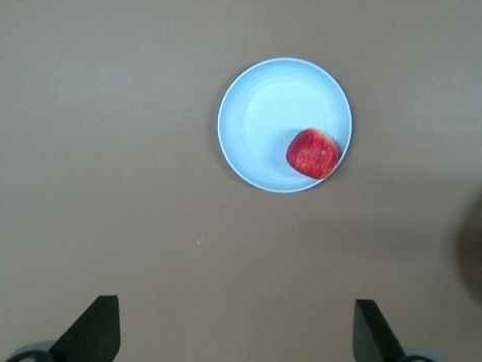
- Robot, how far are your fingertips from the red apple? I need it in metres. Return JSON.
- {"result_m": 0.422}
